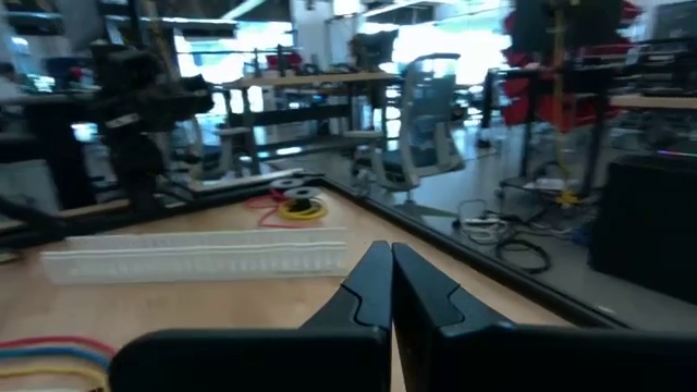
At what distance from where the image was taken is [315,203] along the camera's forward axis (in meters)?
0.695

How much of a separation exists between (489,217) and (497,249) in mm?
433

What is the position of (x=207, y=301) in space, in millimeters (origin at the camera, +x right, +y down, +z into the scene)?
(-173, 125, 416)

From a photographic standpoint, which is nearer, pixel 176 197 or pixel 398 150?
pixel 176 197

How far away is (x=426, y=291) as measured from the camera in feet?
0.234

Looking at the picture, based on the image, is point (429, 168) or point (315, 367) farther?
point (429, 168)

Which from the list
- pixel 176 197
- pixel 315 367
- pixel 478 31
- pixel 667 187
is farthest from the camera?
pixel 478 31

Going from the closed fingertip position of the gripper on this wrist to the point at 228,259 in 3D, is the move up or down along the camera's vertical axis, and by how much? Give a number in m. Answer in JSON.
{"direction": "down", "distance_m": 0.063}

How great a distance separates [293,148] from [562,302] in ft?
10.865

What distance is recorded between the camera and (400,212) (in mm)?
604

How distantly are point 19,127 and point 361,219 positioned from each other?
87.8 centimetres

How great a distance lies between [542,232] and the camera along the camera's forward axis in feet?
7.377

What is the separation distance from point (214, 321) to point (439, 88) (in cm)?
174.6

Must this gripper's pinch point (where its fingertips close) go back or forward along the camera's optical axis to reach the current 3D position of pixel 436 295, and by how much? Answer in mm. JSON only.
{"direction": "back", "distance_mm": 40}

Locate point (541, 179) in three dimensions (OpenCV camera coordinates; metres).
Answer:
(1.425, -0.129, 2.640)

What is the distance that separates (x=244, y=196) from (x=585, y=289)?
5.540ft

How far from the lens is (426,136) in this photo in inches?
75.61

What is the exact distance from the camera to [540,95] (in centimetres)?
269.3

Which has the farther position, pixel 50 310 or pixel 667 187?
pixel 667 187

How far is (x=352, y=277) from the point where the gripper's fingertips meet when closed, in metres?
0.032

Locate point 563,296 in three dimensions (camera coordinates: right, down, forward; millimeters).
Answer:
(228, 109, 377)

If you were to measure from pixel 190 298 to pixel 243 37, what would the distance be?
403.3 cm

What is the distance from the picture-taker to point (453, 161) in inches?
79.59

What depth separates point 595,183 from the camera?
99.92 inches

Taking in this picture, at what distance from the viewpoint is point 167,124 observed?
0.545 metres

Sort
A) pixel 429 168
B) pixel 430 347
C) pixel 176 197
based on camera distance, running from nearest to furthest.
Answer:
1. pixel 430 347
2. pixel 176 197
3. pixel 429 168

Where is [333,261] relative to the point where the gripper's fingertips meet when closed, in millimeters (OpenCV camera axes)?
(-35, 65, 340)
